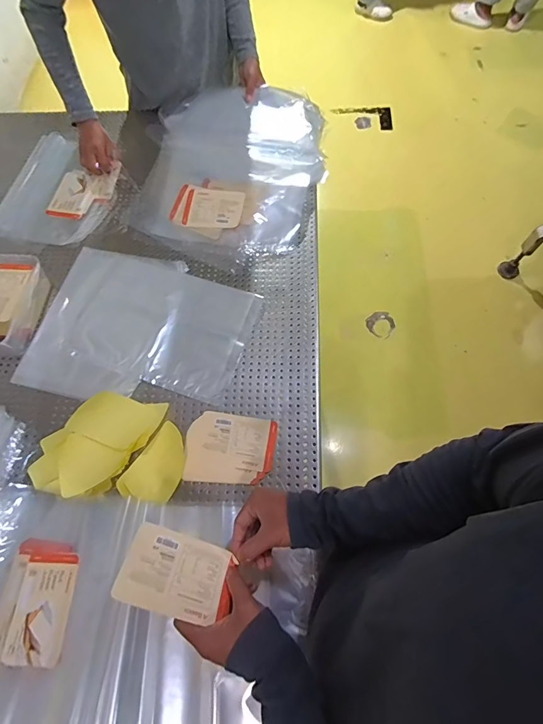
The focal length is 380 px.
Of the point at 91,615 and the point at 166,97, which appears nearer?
the point at 91,615

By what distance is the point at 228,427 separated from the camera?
0.64 meters

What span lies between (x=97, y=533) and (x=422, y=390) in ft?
4.28

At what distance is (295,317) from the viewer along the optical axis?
28.18 inches

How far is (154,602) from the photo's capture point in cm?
40.5

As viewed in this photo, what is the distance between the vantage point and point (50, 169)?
899mm

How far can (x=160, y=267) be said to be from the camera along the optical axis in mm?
772

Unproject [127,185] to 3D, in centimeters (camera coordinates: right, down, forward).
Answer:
(-32.9, -40.4, 86.4)

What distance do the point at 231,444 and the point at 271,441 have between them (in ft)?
0.22

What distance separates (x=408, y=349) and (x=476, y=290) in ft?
1.42

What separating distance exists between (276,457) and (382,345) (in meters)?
1.12

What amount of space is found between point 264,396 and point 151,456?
8.35 inches

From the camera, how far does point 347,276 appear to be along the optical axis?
5.480 feet

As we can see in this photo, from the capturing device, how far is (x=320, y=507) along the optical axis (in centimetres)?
43.7

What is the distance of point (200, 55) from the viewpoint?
2.796 feet

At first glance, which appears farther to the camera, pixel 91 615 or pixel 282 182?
pixel 282 182

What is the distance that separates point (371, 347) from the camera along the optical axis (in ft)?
5.23

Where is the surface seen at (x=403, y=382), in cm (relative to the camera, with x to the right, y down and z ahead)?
(53.7, 8.3, 153.6)

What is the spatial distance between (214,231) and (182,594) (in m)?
0.65

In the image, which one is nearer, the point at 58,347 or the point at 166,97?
the point at 58,347

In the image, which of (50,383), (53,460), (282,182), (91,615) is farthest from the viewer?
(282,182)

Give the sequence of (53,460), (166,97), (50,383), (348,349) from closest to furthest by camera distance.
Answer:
1. (53,460)
2. (50,383)
3. (166,97)
4. (348,349)

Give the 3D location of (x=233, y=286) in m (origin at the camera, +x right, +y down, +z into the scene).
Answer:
(-0.075, -0.148, 0.744)
